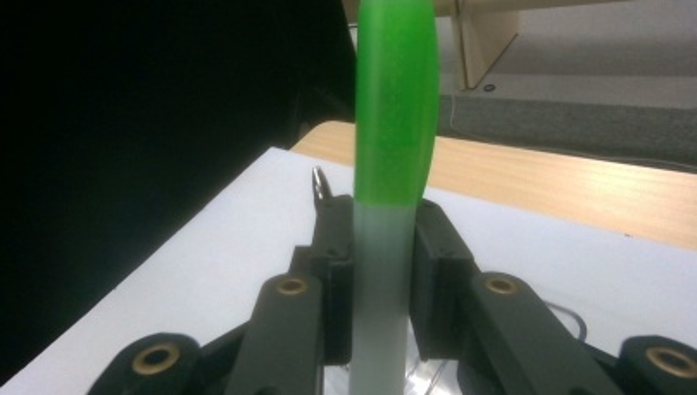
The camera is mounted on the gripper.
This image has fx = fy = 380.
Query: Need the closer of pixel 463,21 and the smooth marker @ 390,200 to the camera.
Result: The smooth marker @ 390,200, by the look of it.
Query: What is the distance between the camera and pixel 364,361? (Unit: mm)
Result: Maybe 88 mm.
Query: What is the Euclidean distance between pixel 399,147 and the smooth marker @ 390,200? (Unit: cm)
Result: Around 1.1 cm, point to point.
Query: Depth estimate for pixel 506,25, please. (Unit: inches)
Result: Maybe 70.5 in.
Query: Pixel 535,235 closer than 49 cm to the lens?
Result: Yes.
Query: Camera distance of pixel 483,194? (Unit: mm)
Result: That's 361 mm.
